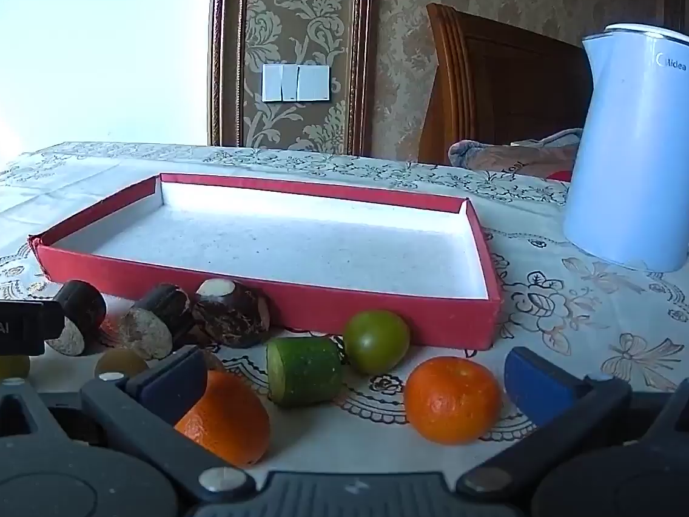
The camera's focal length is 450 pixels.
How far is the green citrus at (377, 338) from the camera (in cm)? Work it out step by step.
True size ≈ 3.4 cm
Edge pixels: (374, 310), (382, 374)
Apparent size = sqrt((382 - 374)^2 + (374 - 310)^2) = 64 px
Depth = focal length * true size / apparent size = 450 * 3.4 / 64 = 23.9 cm
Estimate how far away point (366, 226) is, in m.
0.417
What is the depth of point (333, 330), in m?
0.259
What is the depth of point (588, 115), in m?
0.413
